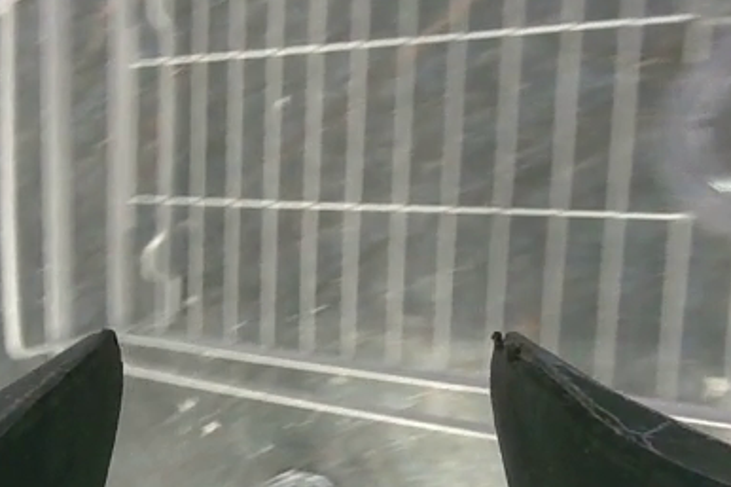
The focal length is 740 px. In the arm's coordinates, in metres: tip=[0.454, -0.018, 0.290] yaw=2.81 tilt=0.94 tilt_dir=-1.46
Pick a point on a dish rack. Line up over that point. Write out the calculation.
Dish rack: pixel (332, 101)
Spot straight below the gripper: (575, 273)
Gap right in the picture ≈ -0.142 m
Gap up in the picture ≈ 0.099 m
Picture right, in the arm's axes = (cos(yaw), sin(yaw)) = (cos(2.81), sin(2.81)) = (-0.946, 0.326)
Picture up, in the arm's axes = (-sin(yaw), cos(yaw)) = (-0.326, -0.946)
Move = gap right × picture right + gap up × picture up = -0.142 × (-0.946, 0.326) + 0.099 × (-0.326, -0.946) = (0.102, -0.140) m
New position = tip + move = (0.454, -0.018) + (0.102, -0.140) = (0.556, -0.158) m
Distance to move = √(0.102² + (-0.140)²) = 0.173 m
Lined up already (within 0.02 m)? 0.173 ≥ 0.02, so no
